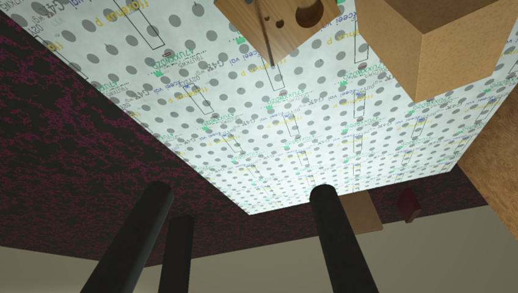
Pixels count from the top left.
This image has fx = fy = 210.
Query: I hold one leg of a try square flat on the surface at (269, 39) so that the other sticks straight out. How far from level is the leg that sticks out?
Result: approximately 90 deg
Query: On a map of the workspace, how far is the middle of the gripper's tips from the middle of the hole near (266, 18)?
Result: approximately 59 millimetres
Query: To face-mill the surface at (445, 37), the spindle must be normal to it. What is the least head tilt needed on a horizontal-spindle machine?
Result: approximately 90 deg
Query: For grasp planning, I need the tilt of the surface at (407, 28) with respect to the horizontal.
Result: approximately 90 deg
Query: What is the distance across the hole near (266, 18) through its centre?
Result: approximately 8 millimetres
